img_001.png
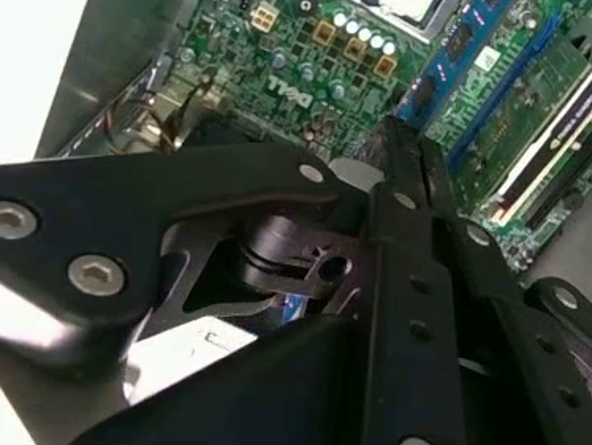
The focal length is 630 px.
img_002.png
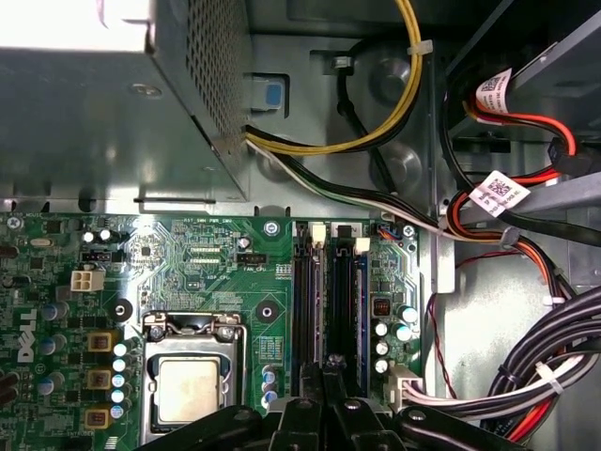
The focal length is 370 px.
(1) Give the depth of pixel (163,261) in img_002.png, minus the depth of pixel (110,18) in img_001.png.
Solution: -3.1 cm
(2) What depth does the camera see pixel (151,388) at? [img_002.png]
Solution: 18.3 cm
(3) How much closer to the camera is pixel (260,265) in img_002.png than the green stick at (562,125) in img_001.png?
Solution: 7.1 cm
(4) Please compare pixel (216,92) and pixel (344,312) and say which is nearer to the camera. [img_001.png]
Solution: pixel (344,312)
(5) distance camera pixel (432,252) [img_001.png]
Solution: 11.7 cm
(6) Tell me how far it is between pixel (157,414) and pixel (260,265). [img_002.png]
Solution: 8.9 cm
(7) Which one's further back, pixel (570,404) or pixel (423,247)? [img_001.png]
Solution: pixel (423,247)
